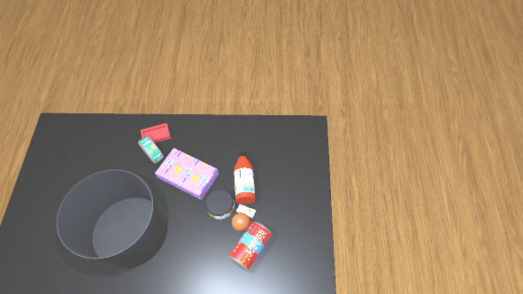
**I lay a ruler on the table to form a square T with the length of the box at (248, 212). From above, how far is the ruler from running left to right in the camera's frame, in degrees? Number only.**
61

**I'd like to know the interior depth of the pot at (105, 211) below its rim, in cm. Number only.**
16.2

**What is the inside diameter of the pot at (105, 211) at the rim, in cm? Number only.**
23.1

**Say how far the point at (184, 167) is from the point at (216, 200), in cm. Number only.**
15.1

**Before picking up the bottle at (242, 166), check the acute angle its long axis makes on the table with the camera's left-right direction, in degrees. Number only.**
85

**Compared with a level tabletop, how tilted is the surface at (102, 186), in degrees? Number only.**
86

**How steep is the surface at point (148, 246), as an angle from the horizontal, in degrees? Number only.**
86

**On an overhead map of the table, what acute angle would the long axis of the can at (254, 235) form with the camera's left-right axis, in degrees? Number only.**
56

